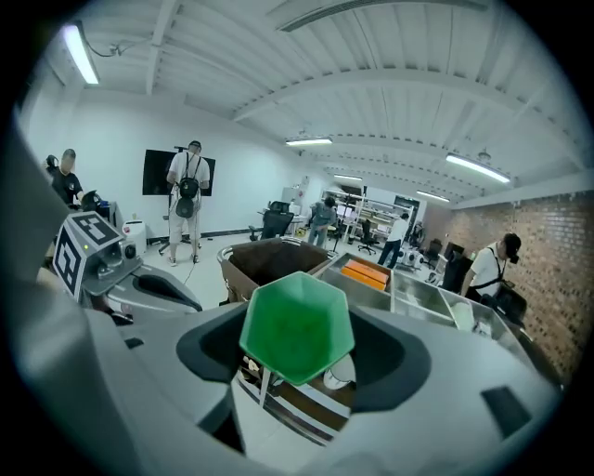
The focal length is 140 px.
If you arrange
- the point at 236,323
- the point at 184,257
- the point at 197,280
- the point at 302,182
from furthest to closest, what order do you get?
the point at 302,182
the point at 184,257
the point at 197,280
the point at 236,323

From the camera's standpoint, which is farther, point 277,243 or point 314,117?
point 314,117

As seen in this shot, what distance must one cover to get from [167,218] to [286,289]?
3194 millimetres

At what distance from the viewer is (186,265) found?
6.255ft

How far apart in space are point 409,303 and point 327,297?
35.1 centimetres

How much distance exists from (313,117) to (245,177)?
2.07 m

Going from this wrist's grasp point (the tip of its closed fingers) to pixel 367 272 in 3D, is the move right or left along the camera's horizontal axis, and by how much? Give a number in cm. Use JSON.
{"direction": "right", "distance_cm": 24.0}

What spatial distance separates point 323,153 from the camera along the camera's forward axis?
4241mm

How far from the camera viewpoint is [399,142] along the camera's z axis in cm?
204.2

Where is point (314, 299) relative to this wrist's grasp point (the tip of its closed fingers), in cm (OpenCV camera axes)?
(2.1, 0.1, 0.4)

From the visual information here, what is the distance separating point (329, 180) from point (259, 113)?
4.04 metres

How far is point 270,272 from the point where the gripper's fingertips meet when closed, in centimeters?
61.2

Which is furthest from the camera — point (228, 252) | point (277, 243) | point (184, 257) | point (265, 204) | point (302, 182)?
point (302, 182)

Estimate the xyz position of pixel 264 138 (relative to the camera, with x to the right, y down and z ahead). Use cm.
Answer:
(-87.5, -255.4, 321.6)

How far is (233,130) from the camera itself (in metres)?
2.60

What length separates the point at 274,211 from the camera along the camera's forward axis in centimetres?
198.1

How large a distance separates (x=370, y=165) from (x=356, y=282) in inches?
175.09

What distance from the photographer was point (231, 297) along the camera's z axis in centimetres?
41.0

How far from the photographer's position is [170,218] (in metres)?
1.52

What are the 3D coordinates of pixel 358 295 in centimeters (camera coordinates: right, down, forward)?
(17.6, 17.0, 36.3)

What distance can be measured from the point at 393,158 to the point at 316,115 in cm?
225.2

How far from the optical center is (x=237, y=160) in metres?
2.95

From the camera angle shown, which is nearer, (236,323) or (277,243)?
(236,323)

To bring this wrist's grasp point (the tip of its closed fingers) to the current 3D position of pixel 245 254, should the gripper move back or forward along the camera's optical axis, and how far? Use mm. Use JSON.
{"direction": "forward", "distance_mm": 418}

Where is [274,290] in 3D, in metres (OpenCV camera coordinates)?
(-0.019, 0.045, 0.108)

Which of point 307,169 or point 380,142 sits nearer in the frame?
point 380,142

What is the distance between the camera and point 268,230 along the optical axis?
82.65 inches
